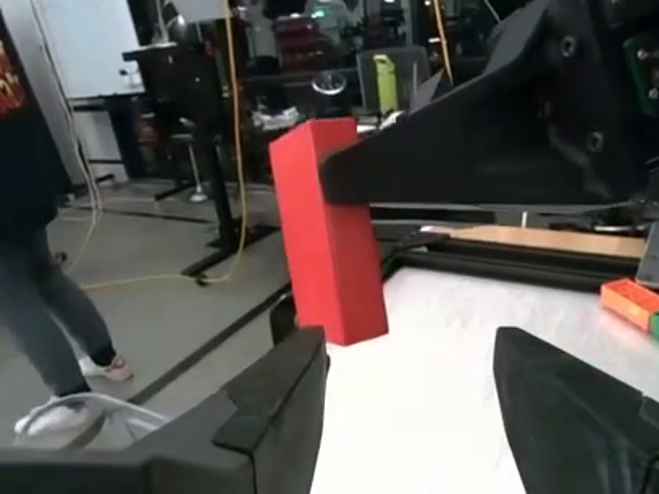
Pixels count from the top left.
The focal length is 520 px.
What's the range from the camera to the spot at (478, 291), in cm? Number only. 60.4
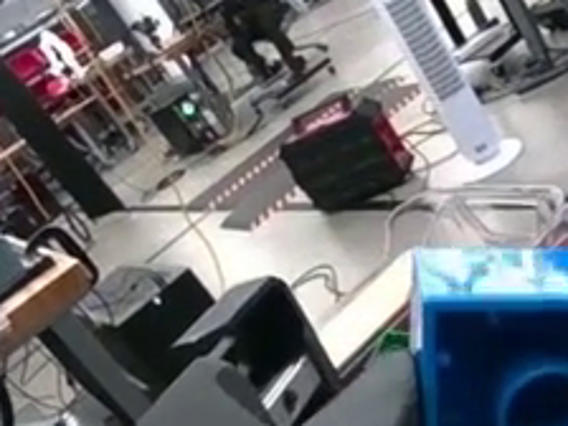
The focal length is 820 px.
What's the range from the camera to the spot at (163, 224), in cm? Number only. 508.1
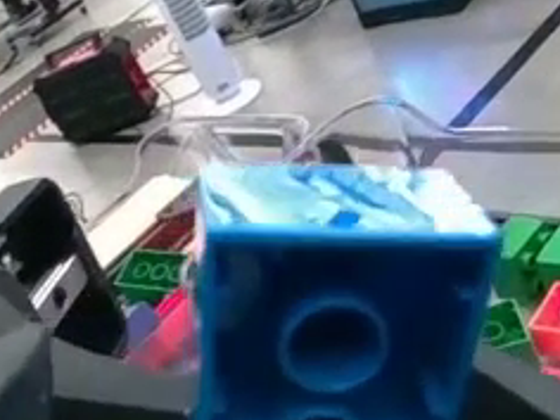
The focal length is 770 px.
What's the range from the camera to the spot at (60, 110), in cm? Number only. 373.8
